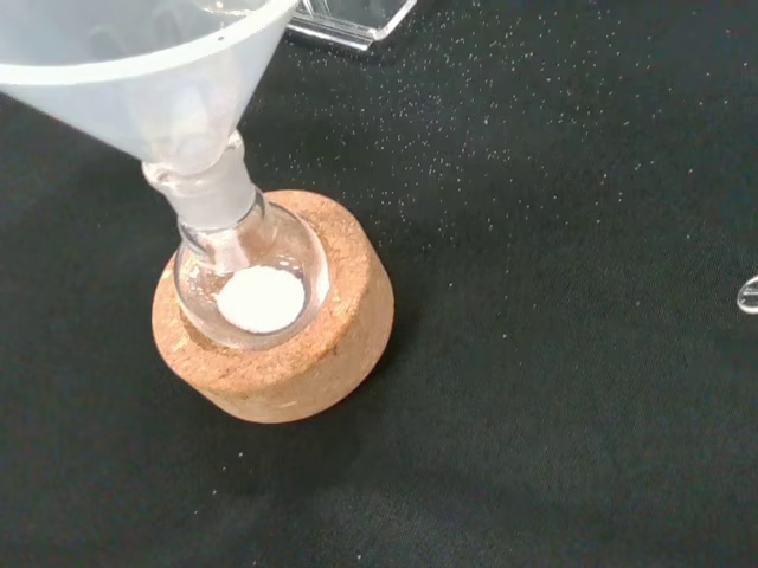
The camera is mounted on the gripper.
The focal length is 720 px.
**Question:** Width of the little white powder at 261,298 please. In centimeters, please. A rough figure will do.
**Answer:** The real width of the little white powder at 261,298 is roughly 2cm.

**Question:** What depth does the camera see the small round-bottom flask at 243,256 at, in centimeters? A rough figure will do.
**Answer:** Relative to the camera, the small round-bottom flask at 243,256 sits at a depth of 21cm.

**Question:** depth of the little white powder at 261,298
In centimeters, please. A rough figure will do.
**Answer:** The distance from the camera to the little white powder at 261,298 is 22cm.

